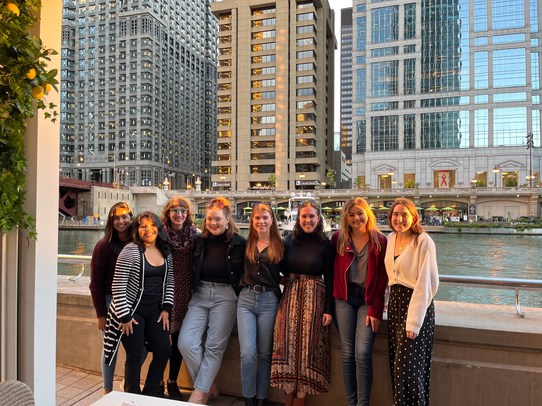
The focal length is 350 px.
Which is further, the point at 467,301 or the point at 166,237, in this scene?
the point at 467,301

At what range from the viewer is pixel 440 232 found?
39.6 metres

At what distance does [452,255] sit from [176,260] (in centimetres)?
2487

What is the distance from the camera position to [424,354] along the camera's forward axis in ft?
9.57

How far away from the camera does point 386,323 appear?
3283 millimetres

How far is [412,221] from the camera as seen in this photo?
10.0ft

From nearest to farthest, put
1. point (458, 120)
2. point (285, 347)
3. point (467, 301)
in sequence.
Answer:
point (285, 347) → point (467, 301) → point (458, 120)

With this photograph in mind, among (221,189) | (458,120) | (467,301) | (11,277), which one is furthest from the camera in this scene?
(221,189)

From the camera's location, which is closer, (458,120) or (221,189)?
(458,120)

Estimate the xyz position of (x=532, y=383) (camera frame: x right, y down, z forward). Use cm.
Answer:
(222, 153, 300)

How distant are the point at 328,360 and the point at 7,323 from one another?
103 inches

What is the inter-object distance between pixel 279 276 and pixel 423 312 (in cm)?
138

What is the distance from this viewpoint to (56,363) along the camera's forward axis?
454 centimetres

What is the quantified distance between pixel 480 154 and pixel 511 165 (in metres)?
5.29

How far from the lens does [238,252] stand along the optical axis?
11.9 ft

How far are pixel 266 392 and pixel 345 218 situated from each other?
188 cm

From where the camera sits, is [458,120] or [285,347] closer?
[285,347]

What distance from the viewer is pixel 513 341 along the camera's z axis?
3.01 m

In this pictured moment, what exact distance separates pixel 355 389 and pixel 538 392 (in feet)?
4.95

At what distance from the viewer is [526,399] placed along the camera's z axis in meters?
3.01

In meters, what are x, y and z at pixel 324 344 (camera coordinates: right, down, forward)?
(0.52, 1.35, 3.37)

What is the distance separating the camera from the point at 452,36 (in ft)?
205

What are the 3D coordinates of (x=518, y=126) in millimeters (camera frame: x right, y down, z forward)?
(42350, -13049, 60469)
